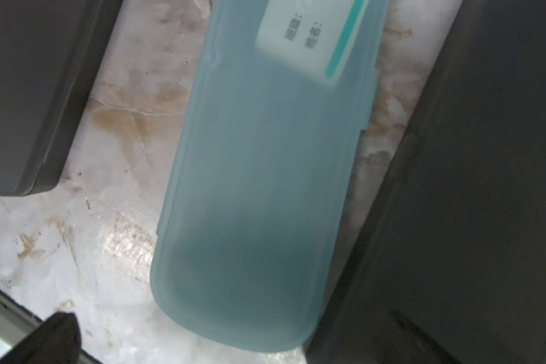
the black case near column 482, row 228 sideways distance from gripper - right: 9.4 centimetres
